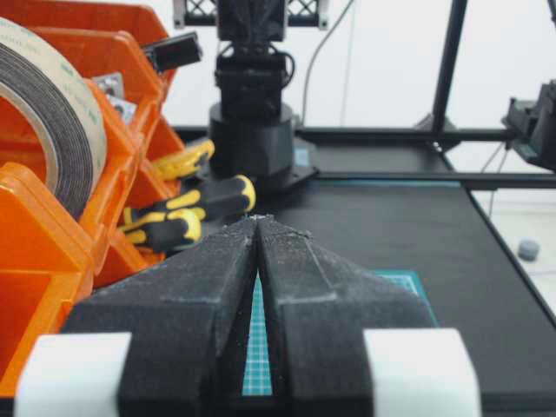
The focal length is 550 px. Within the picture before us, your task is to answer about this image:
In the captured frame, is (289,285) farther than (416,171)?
No

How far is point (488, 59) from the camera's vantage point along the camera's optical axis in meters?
1.778

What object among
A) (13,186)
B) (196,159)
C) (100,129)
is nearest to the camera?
(13,186)

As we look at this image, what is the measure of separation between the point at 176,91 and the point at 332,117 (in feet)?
1.717

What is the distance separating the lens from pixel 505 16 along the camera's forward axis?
171.9 centimetres

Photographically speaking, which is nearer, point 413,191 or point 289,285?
point 289,285

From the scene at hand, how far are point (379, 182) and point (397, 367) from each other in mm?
746

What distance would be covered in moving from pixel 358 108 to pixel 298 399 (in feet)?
6.084

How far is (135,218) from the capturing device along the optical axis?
47.0cm

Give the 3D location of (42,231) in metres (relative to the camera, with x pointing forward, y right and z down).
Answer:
(0.294, -0.120, 0.014)

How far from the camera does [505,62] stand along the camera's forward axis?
1783mm

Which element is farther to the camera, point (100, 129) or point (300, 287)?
point (100, 129)

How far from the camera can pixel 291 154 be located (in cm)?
74.5

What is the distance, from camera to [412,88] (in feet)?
5.897

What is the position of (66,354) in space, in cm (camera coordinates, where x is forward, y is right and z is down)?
(5.5, -2.0, 1.5)

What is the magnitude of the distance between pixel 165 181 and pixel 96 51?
0.486ft

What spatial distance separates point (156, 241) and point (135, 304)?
419 millimetres

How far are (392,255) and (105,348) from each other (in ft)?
1.946

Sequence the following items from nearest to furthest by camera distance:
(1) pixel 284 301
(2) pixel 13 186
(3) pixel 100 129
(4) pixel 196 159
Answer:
(1) pixel 284 301
(2) pixel 13 186
(3) pixel 100 129
(4) pixel 196 159

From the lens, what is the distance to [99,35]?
19.96 inches

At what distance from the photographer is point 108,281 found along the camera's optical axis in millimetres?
464

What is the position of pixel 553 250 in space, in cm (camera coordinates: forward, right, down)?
(184.5, 96.0, 15.3)

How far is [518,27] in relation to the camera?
68.11 inches
